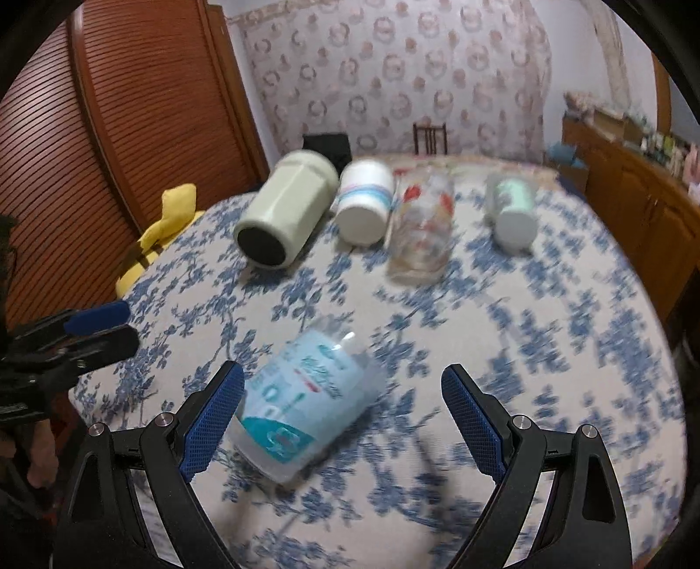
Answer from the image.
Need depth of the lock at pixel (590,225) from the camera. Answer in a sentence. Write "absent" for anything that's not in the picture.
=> absent
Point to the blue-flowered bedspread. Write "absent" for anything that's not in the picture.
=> (525,350)
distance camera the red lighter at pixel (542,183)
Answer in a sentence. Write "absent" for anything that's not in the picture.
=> absent
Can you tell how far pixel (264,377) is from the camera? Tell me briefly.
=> Somewhere near 4.9 inches.
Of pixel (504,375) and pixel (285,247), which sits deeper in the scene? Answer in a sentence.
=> Pixel (285,247) is more distant.
